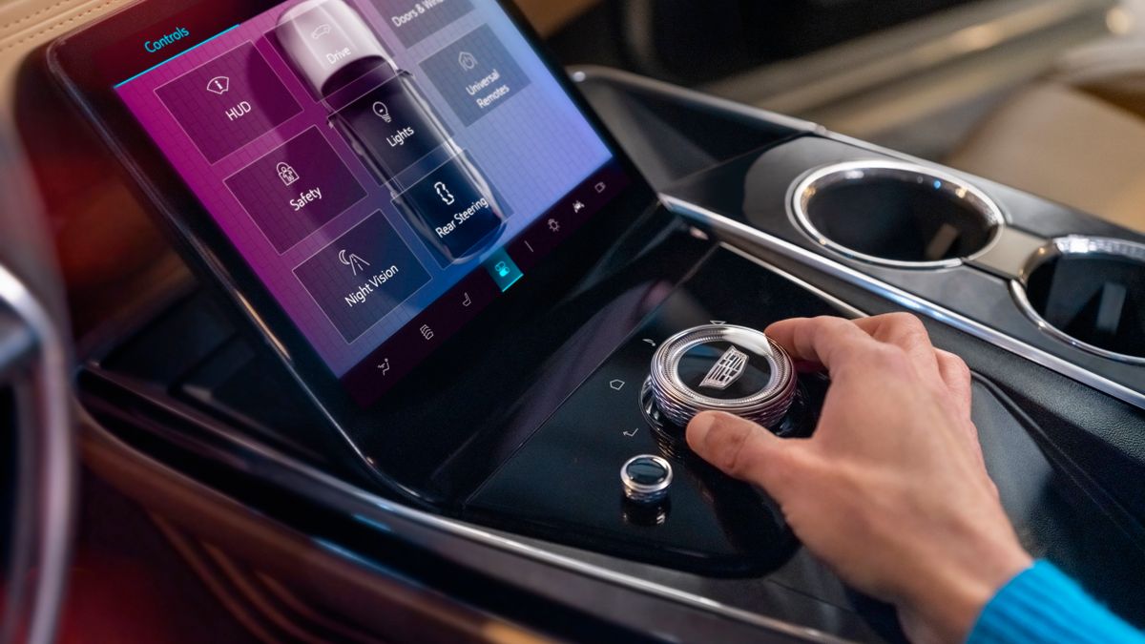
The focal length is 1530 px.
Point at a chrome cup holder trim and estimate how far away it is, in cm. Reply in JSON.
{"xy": [899, 173], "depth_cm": 66.6}
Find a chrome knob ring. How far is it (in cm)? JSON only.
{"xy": [722, 375], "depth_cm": 54.8}
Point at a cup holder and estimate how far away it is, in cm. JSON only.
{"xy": [897, 213], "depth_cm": 67.3}
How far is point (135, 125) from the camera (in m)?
0.512
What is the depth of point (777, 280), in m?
0.610
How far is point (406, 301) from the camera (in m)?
0.559
